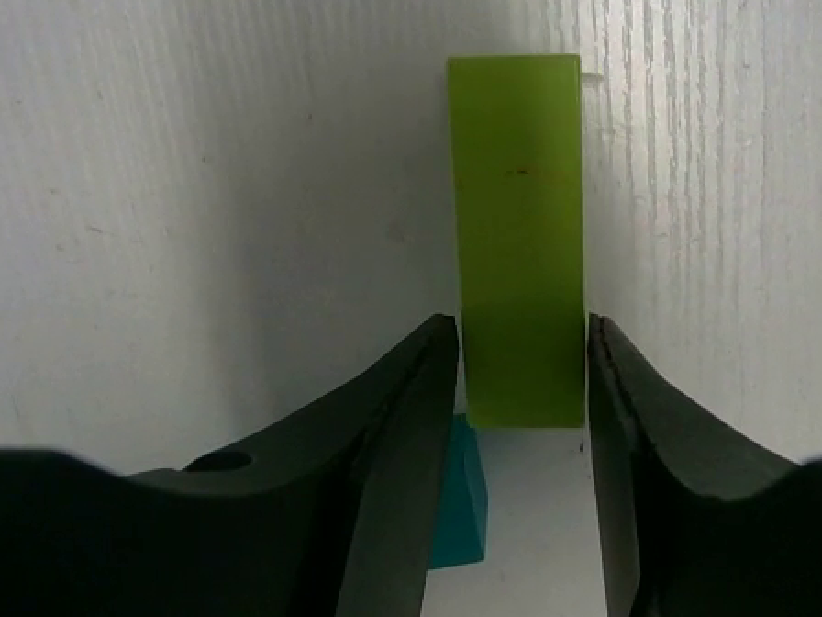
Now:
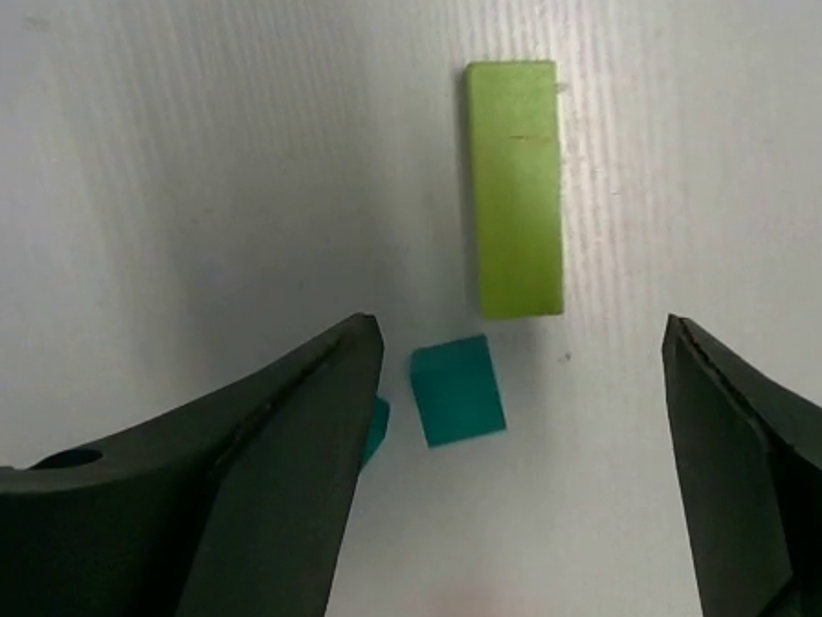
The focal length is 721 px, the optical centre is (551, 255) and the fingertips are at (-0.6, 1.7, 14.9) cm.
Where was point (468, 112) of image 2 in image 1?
[450, 120]
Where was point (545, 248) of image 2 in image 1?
[555, 324]
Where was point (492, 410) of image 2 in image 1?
[472, 538]
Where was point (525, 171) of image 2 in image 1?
[530, 201]
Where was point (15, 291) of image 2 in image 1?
out of view
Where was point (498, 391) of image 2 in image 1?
[478, 512]
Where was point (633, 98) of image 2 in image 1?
[699, 99]
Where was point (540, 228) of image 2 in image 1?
[549, 290]
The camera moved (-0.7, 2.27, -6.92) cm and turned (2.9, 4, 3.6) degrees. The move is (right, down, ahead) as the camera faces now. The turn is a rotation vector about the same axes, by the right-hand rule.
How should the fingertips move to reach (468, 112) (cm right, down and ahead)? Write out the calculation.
Same point in image 1: (450, 120)
Lens distortion: small
With the camera's turn undone = (450, 120) rotated by (-2.9, -4, -3.6) degrees = (392, 164)
Shift in x = 392 - 468 = -76 px
Pixels from centre = 392 - 551 = -159 px
Depth = (focal length * move right - pixels from centre * move ahead) / shift = (721 * (-0.7) - (-159) * (-6.92)) / (-76) = (-504.7 - 1100.28) / (-76) = -1604.98 / (-76) = 21.1 cm
Right of the camera = (x - centre x) * depth / focal length = (468 - 551) * 21.1 / 721 = -2.4 cm
Down from the camera = (y - centre y) * depth / focal length = (112 - 255) * 21.1 / 721 = -4.2 cm
Offset = (right, down, depth) - fingertips = (-2.4, -4.2, 21.1) - (-0.6, 1.7, 14.9) = (-1.8, -5.9, 6.2) cm
Between the fingers? no
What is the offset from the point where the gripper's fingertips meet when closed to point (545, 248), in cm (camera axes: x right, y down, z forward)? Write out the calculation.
Same point in image 1: (555, 324)
Lens distortion: small
With the camera's turn undone = (555, 324) rotated by (-2.9, -4, -3.6) degrees = (510, 362)
Shift in y = 362 - 248 = 114 px
Pixels from centre = 362 - 255 = 107 px
Depth = (focal length * move down - pixels from centre * move ahead) / shift = (721 * 2.27 - 107 * (-6.92)) / 114 = (1636.67 - (-740.44)) / 114 = 2377.11 / 114 = 20.9 cm
Right of the camera = (x - centre x) * depth / focal length = (545 - 551) * 20.9 / 721 = -0.2 cm
Down from the camera = (y - centre y) * depth / focal length = (248 - 255) * 20.9 / 721 = -0.2 cm
Offset = (right, down, depth) - fingertips = (-0.2, -0.2, 20.9) - (-0.6, 1.7, 14.9) = (0.4, -1.9, 6.0) cm
Between the fingers? no
